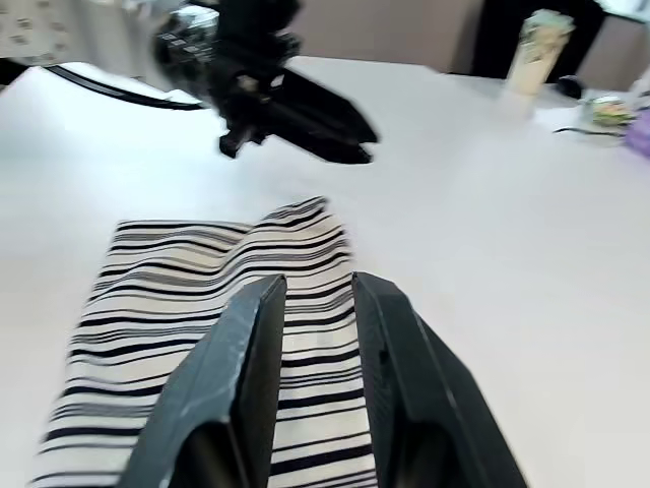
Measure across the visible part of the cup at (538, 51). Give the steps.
True size: about 9.1 cm
Opposite edges: (519, 42), (556, 61)
Size in pixels = sqrt((556 - 519)^2 + (61 - 42)^2) = 42 px
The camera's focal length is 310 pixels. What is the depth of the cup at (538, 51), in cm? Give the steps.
Distance = focal length * true size / size in pixels = 310 * 9.1 / 42 = 67.2 cm
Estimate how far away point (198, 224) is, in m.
0.249
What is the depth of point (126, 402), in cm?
14.8
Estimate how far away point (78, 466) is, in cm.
12.6
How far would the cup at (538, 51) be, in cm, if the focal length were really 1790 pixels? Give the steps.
Distance = focal length * true size / size in pixels = 1790 * 9.1 / 42 = 387.8 cm
